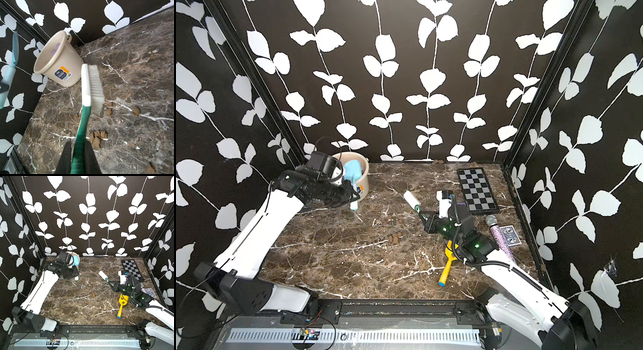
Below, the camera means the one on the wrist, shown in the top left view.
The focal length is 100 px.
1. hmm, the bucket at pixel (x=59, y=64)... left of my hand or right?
Left.
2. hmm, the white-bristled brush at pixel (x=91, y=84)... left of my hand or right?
Right.
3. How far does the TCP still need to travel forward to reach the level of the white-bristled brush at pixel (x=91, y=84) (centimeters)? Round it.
About 6 centimeters.
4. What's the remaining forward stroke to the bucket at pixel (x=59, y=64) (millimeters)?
About 328 millimeters.
